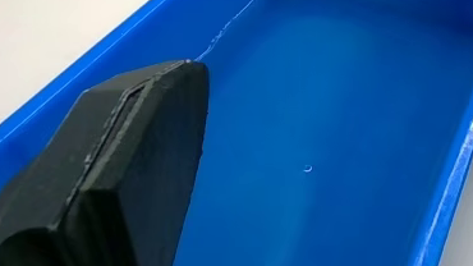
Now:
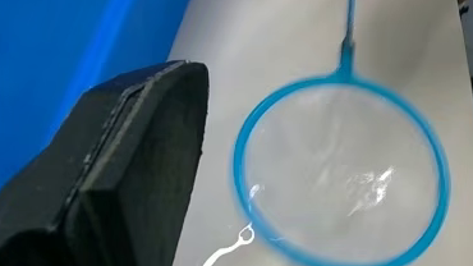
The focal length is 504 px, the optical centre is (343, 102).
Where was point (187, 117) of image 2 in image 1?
on the gripper
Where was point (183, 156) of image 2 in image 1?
on the gripper
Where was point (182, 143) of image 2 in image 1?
on the gripper
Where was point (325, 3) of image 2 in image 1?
out of view
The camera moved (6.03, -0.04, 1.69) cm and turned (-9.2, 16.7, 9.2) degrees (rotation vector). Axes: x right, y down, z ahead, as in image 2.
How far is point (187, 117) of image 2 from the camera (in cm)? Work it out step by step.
Same point in image 1: it moves with the camera, so can't triangulate
Estimated depth ≈ 8.4 cm
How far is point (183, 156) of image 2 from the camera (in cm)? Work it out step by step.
Same point in image 1: it moves with the camera, so can't triangulate
Estimated depth ≈ 8.2 cm
